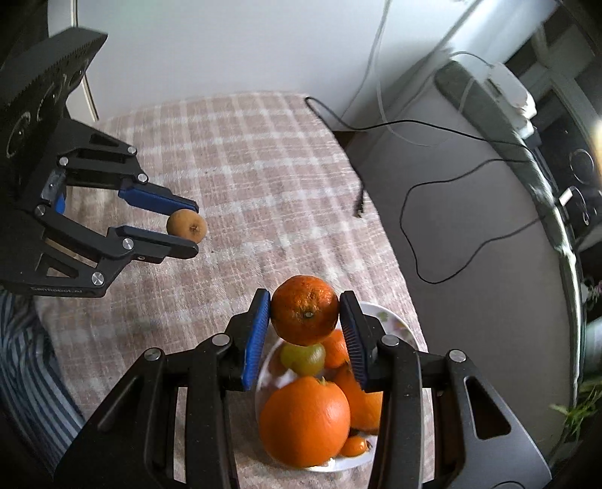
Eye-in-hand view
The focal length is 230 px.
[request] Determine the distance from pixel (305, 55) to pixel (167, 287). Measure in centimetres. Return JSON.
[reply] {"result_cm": 38}
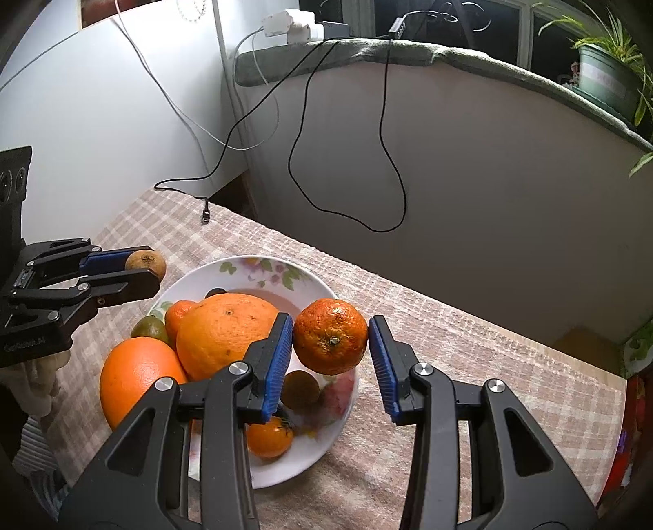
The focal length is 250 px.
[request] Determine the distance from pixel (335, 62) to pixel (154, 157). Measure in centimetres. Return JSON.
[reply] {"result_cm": 40}
